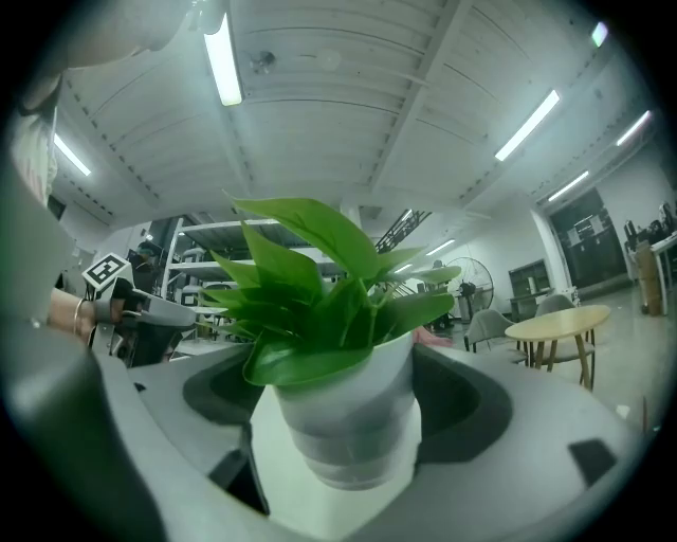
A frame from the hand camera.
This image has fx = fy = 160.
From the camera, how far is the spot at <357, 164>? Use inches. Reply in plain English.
In camera coordinates, the spot at <357, 164> has a depth of 78.6 inches.
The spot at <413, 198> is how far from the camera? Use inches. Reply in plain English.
The camera is separated from the spot at <413, 198> by 97.6 inches.
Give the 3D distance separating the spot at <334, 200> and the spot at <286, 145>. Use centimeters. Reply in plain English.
Measured in 3D, the distance from the spot at <334, 200> to the spot at <286, 145> is 107.9 centimeters.
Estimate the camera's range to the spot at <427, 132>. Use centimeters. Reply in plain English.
In this image, the depth of the spot at <427, 132> is roughly 144.9 centimeters.
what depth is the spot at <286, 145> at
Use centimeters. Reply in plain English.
The spot at <286, 145> has a depth from the camera of 161.2 centimeters.
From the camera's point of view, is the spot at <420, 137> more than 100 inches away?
no
